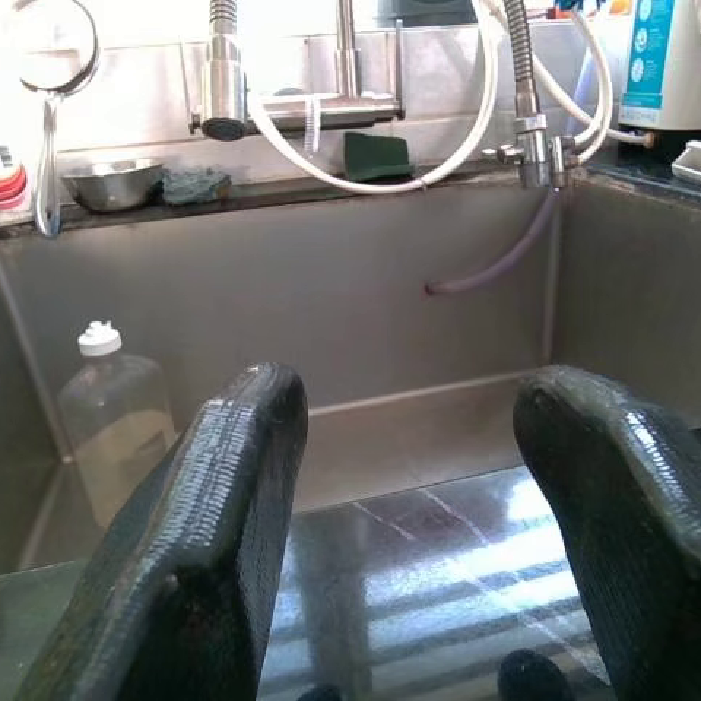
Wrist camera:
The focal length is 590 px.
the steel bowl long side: 7.1 centimeters
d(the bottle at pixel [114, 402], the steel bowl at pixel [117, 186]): 17.6 centimeters
